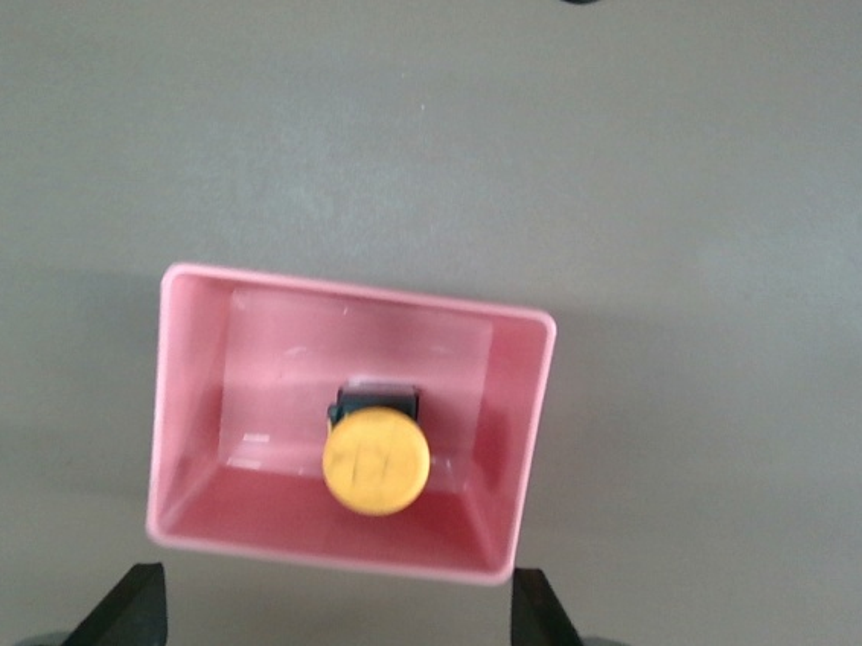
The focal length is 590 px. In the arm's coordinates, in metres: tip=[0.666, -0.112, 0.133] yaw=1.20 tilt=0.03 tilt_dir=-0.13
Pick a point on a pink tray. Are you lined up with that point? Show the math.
Pink tray: at (259, 349)
Where the gripper would land: (350, 512)
Offset right in the image ≈ -0.046 m
Offset up in the image ≈ 0.051 m
Image right, in the arm's axes = (cos(yaw), sin(yaw)) = (cos(1.20), sin(1.20)) = (0.362, 0.932)
Image up, in the arm's axes = (-sin(yaw), cos(yaw)) = (-0.932, 0.362)
Move = offset right × image right + offset up × image up = -0.046 × (0.362, 0.932) + 0.051 × (-0.932, 0.362) = (-0.064, -0.024) m
New position = tip + move = (0.666, -0.112) + (-0.064, -0.024) = (0.602, -0.136) m
Distance to move = √((-0.064)² + (-0.024)²) = 0.068 m
Lined up (within 0.02 m)? 0.068 ≥ 0.02, so no
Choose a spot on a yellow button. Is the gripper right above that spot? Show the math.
Yellow button: at (376, 453)
Where the gripper would land: (350, 512)
Offset right in the image ≈ 0.010 m
Offset up in the image ≈ 0.022 m
Image right, in the arm's axes = (cos(yaw), sin(yaw)) = (cos(1.20), sin(1.20)) = (0.362, 0.932)
Image up, in the arm's axes = (-sin(yaw), cos(yaw)) = (-0.932, 0.362)
Move = offset right × image right + offset up × image up = 0.010 × (0.362, 0.932) + 0.022 × (-0.932, 0.362) = (-0.017, 0.017) m
New position = tip + move = (0.666, -0.112) + (-0.017, 0.017) = (0.649, -0.095) m
Distance to move = √((-0.017)² + 0.017²) = 0.024 m
Lined up (within 0.02 m)? 0.024 ≥ 0.02, so no
